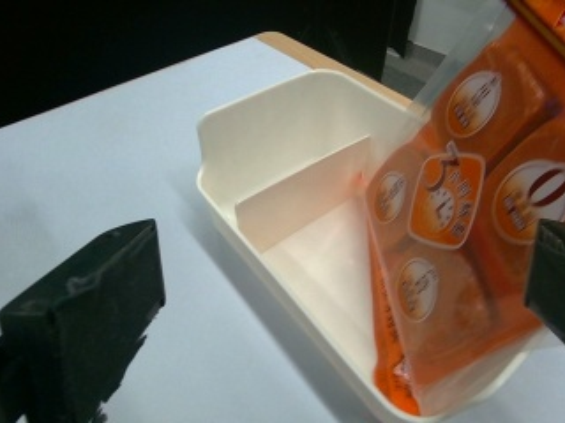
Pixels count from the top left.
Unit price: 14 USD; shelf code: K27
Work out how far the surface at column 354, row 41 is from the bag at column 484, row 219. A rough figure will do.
About 144cm
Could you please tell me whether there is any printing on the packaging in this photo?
Yes, the packaging has printed text and designs on it.
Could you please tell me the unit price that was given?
The unit price given is 14 USD.
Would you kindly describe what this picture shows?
An orange, partly see-through plastic package is tilted over a cream-coloured bin on a pale tabletop, with dark gripper fingers at the left and right edges.
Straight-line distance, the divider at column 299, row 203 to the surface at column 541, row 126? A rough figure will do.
About 17cm
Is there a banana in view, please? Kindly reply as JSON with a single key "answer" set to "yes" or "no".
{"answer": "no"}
